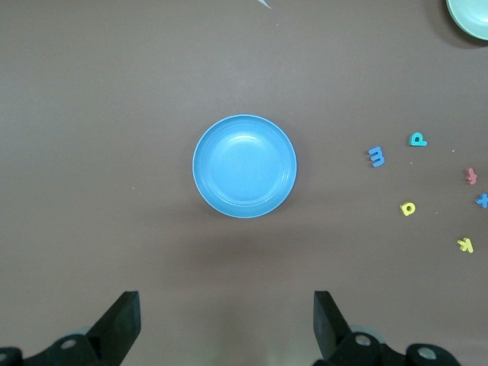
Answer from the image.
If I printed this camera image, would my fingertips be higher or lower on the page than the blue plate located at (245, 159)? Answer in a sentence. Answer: The fingertips are lower in the camera image.
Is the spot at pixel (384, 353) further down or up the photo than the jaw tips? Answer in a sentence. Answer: In the photo, the spot at pixel (384, 353) appears further down.
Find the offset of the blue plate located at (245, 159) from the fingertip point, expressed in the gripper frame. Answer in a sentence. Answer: It needs 0.7 centimeters to the right, 7.7 centimeters up and 42.1 centimeters forward.
